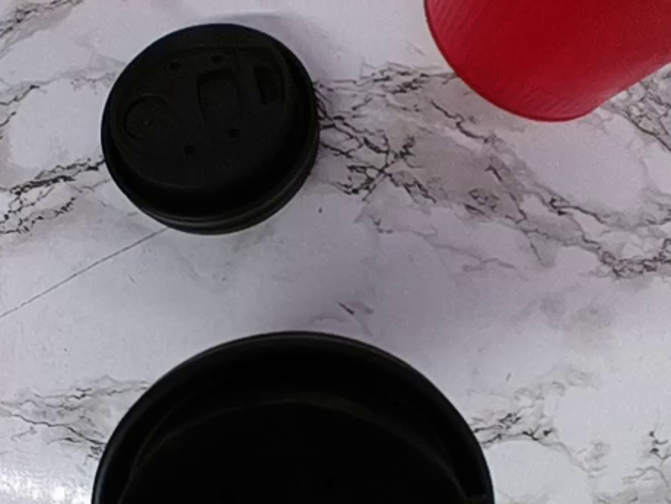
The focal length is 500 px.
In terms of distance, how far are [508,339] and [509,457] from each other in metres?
0.05

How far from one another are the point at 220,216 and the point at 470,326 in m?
0.11

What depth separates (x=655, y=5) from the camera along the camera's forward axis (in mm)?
110

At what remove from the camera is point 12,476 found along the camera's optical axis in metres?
0.19

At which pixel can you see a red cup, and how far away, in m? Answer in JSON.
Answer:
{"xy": [587, 13], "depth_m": 0.129}

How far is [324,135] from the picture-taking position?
0.685 ft

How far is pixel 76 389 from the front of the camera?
0.19 meters

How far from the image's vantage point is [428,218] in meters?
0.21

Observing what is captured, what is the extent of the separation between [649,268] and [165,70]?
23.6 cm

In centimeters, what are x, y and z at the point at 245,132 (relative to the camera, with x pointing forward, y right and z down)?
(17.6, -3.2, -4.3)

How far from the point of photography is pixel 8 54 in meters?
0.20

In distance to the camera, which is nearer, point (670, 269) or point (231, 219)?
point (231, 219)

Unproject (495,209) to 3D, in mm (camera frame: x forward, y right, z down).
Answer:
(212, 70, -19)

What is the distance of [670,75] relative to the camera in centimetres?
22.6

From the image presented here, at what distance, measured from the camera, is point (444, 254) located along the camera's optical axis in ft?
0.69

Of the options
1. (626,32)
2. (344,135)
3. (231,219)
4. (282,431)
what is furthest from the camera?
(344,135)

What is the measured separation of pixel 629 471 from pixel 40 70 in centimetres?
35.1

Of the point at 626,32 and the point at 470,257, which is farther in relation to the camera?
the point at 470,257
